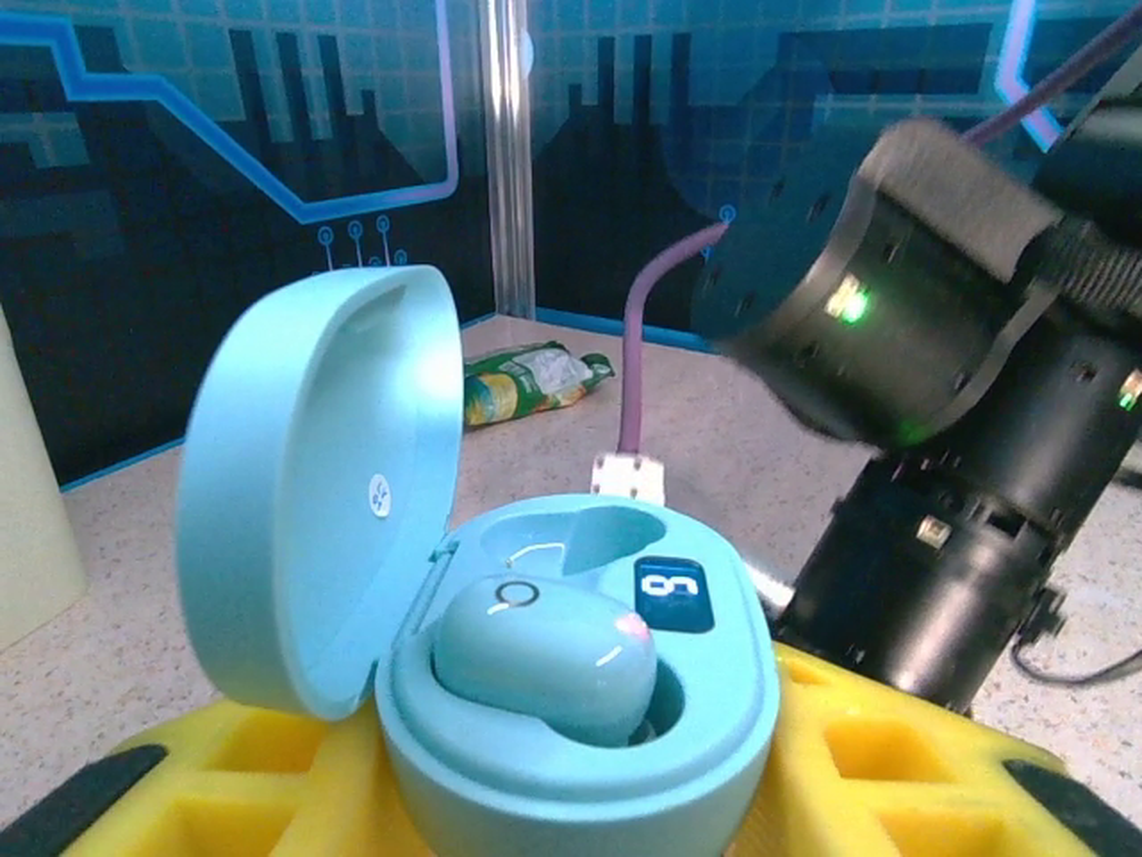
Question: If the robot exchanged the positions of the lid and the seated earbud located at x=557, y=652, would the lid appear on the left or right of the seated earbud located at x=557, y=652?
Answer: right

Question: Should a planner that only sees the left half of the picture be able to grasp the charging case located at x=323, y=566?
Answer: yes

Question: If the seated earbud located at x=557, y=652 shifted slightly left in the frame, would the horizontal distance between the seated earbud located at x=557, y=652 and the lid shrink?
Answer: yes

Question: If this photo were turned upside down, which would then appear lower in it: the lid or the seated earbud located at x=557, y=652?
Answer: the lid

Question: With sorted(objs, key=lambda o: -o.x), would the charging case located at x=323, y=566 appear after or before a detection at the image's centre column?
Answer: after

